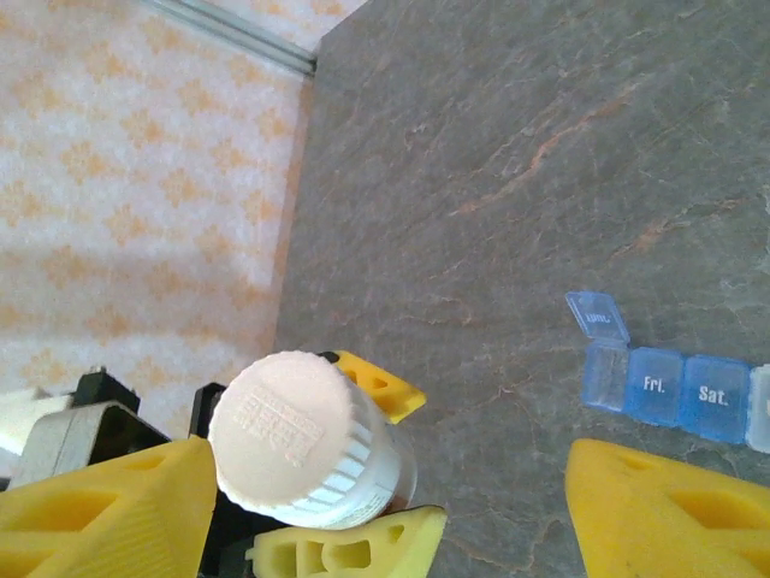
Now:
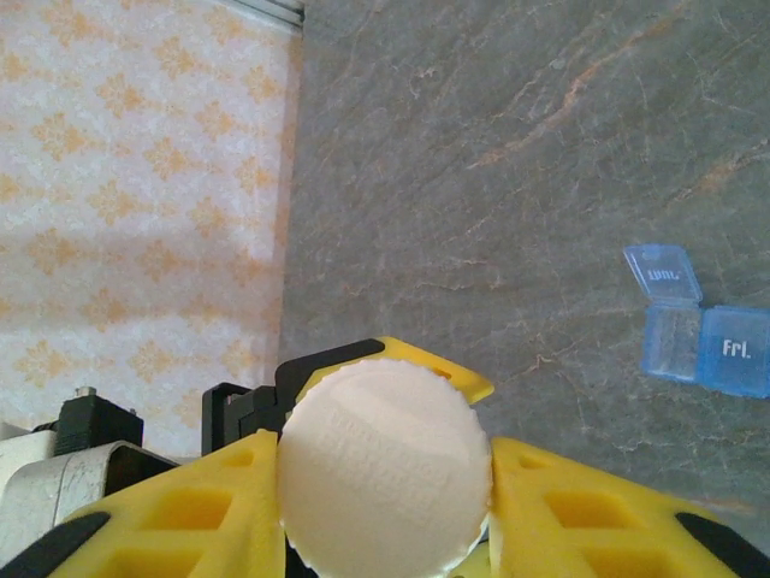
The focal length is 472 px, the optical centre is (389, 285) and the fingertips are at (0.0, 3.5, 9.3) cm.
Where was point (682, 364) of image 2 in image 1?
[617, 397]
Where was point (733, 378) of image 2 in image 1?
[652, 410]
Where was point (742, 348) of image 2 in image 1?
[659, 384]
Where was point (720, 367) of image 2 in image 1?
[643, 401]
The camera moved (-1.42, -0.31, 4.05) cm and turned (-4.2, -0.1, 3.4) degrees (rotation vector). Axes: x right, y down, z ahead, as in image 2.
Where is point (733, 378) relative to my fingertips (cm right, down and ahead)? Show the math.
Same point in image 1: (652, 410)
Lens distortion: small
With the camera's turn undone = (652, 410) rotated by (4.2, 0.1, -3.4) degrees = (655, 358)
Disparity in x = 655 - 733 = -78 px
Pixels from centre = 655 - 389 = 266 px
Depth = (focal length * move right - pixels from centre * move ahead) / disparity = (472 * (-1.42) - 266 * 4.05) / (-78) = (-670.24 - 1077.3) / (-78) = -1747.54 / (-78) = 22.4 cm
Right of the camera ≈ 16.5 cm
Down from the camera ≈ 4.5 cm
From the fingertips = (right, down, depth) - fingertips = (16.5, 4.5, 22.4) - (0.0, 3.5, 9.3) = (16.5, 1.0, 13.1) cm
Between the fingers? no
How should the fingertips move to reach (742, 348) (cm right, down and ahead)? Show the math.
Same point in image 1: (659, 384)
Lens distortion: small
With the camera's turn undone = (659, 384) rotated by (4.2, 0.1, -3.4) degrees = (661, 333)
Disparity in x = 661 - 742 = -81 px
Pixels from centre = 661 - 389 = 272 px
Depth = (focal length * move right - pixels from centre * move ahead) / disparity = (472 * (-1.42) - 272 * 4.05) / (-81) = (-670.24 - 1101.6) / (-81) = -1771.84 / (-81) = 21.9 cm
Right of the camera ≈ 16.6 cm
Down from the camera ≈ 3.0 cm
From the fingertips = (right, down, depth) - fingertips = (16.6, 3.0, 21.9) - (0.0, 3.5, 9.3) = (16.6, -0.5, 12.6) cm
Between the fingers? no
